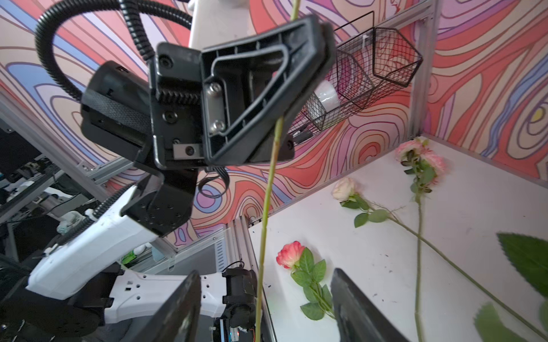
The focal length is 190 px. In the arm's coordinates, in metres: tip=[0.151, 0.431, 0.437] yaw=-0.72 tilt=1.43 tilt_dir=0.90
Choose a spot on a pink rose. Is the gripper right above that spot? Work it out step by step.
Pink rose: at (288, 257)
Where the gripper would land: below the image
Offset right in the image ~ -0.057 m
Offset up in the image ~ 0.237 m
Image right, in the arm's axes = (cos(yaw), sin(yaw)) = (cos(-0.72), sin(-0.72)) = (0.752, -0.659)
Image up, in the arm's axes = (-sin(yaw), cos(yaw)) = (0.659, 0.752)
Move = offset right * image right + offset up * image up = -0.057 * (0.752, -0.659) + 0.237 * (0.659, 0.752) = (0.113, 0.216) m
New position = tip + move = (0.151, 0.431) + (0.113, 0.216) = (0.264, 0.647) m
Length of the move = sqrt(0.113**2 + 0.216**2) = 0.244 m
Lined up (within 0.02 m)? 0.244 >= 0.02, so no
